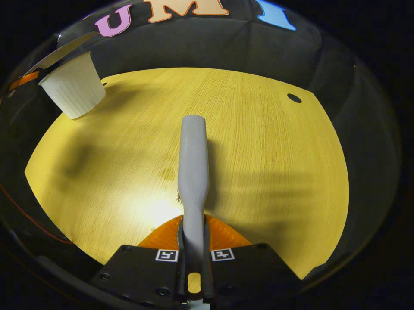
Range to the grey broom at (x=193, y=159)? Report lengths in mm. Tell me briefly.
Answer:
Roughly 129 millimeters from the viewpoint.
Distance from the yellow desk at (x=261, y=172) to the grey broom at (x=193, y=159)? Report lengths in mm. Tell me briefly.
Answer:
105 millimeters or so.
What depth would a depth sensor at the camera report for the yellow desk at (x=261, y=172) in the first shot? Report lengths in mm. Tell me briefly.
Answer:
Close to 179 millimeters.
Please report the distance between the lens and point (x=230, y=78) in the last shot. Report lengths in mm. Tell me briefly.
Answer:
326 millimeters from the camera.
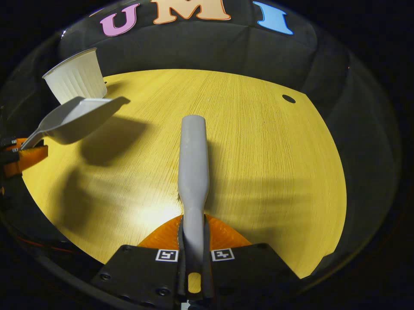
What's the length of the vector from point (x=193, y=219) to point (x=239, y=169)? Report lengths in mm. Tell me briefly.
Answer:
~114 millimeters
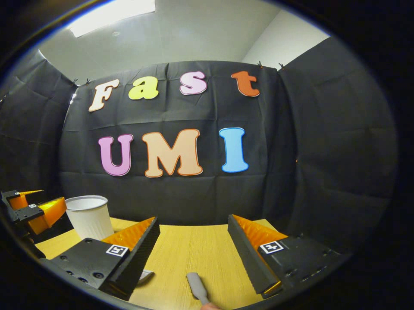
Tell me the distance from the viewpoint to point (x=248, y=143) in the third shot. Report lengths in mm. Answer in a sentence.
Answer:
Its depth is about 536 millimeters.
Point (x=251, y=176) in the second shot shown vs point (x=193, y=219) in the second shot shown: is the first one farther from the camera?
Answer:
yes
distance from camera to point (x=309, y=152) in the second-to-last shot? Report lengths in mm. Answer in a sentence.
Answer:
It's about 225 millimeters away.
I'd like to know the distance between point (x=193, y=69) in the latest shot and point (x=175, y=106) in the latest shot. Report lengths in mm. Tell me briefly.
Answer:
244 millimeters or so.
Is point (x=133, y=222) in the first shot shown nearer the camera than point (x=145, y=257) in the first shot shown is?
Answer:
no
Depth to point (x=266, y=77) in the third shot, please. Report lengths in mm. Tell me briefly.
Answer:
Approximately 546 millimeters.
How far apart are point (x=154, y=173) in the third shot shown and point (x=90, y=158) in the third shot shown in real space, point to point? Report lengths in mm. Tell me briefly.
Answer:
331 millimeters
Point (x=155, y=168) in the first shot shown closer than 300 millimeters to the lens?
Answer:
yes
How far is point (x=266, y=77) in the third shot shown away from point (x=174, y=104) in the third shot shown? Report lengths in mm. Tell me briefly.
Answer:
Close to 490 millimeters.
